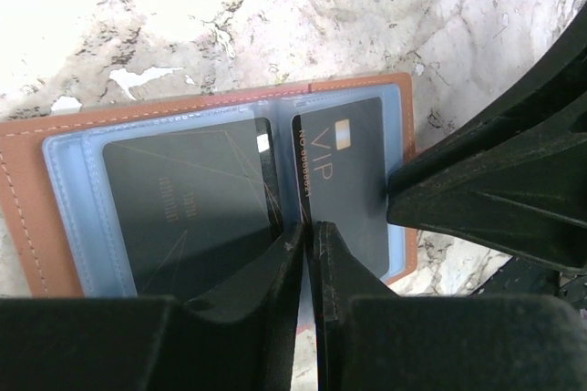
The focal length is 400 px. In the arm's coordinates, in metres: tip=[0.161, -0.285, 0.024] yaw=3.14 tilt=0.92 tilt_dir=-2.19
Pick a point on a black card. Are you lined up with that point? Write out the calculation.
Black card: pixel (349, 184)
Where the gripper would land if lowered straight down: (288, 221)
Offset right in the picture ≈ 0.023 m
Offset up in the picture ≈ 0.014 m
Picture right, in the arm's axes = (cos(yaw), sin(yaw)) = (cos(3.14), sin(3.14)) = (-1.000, 0.002)
Picture up, in the arm's axes = (-sin(yaw), cos(yaw)) = (-0.002, -1.000)
Move = offset right × picture right + offset up × picture up = 0.023 × (-1.000, 0.002) + 0.014 × (-0.002, -1.000) = (-0.023, -0.014) m
New position = tip + move = (0.161, -0.285) + (-0.023, -0.014) = (0.138, -0.299) m
Length of the move = √((-0.023)² + (-0.014)²) = 0.027 m
Lined up (within 0.02 m)? 0.027 ≥ 0.02, so no
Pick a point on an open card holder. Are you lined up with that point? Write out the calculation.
Open card holder: pixel (16, 194)
Where the gripper would land if lowered straight down: (288, 221)
Offset right in the picture ≈ -0.086 m
Offset up in the picture ≈ 0.022 m
Picture right, in the arm's axes = (cos(yaw), sin(yaw)) = (cos(3.14), sin(3.14)) = (-1.000, 0.002)
Picture up, in the arm's axes = (-sin(yaw), cos(yaw)) = (-0.002, -1.000)
Move = offset right × picture right + offset up × picture up = -0.086 × (-1.000, 0.002) + 0.022 × (-0.002, -1.000) = (0.086, -0.022) m
New position = tip + move = (0.161, -0.285) + (0.086, -0.022) = (0.247, -0.307) m
Length of the move = √(0.086² + (-0.022)²) = 0.089 m
Lined up (within 0.02 m)? 0.089 ≥ 0.02, so no
